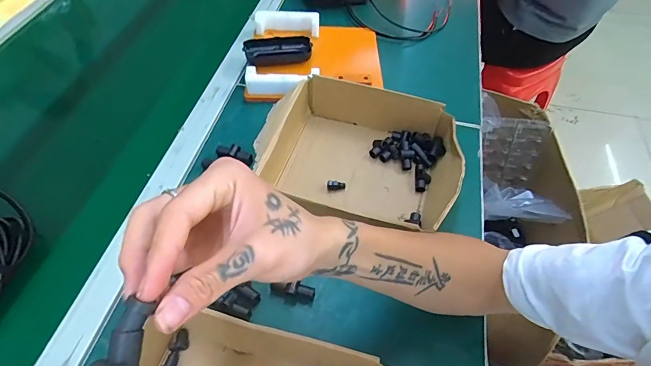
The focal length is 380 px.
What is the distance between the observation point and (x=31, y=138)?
1.170 m

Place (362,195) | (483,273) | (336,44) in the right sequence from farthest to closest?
(336,44)
(362,195)
(483,273)

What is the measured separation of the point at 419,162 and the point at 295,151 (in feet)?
0.581

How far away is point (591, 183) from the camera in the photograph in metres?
1.707

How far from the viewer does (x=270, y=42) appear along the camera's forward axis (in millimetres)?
657

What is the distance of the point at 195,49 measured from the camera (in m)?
1.302

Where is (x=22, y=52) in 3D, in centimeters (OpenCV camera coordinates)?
(-83.5, -36.0, 109.0)

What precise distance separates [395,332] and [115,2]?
3.989 ft

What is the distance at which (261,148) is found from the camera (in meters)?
0.469

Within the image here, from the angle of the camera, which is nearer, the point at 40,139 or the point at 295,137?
the point at 295,137

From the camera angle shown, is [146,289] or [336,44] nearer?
[146,289]

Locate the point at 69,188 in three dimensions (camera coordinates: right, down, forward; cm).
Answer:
(-82.9, 1.9, 126.9)

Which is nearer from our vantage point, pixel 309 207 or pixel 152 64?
pixel 309 207

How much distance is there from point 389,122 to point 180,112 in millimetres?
1043

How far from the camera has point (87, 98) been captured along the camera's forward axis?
4.061 feet

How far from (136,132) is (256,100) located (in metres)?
0.935

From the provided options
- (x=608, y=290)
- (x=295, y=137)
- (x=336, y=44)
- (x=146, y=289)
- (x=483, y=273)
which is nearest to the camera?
(x=146, y=289)

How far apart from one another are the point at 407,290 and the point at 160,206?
0.209m

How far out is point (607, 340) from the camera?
0.302 meters

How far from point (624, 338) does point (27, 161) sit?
1.432m

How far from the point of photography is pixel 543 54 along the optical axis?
103.5cm

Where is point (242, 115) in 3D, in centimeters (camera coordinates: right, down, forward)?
(-13.0, -10.7, 60.8)

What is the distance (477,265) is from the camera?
0.351m
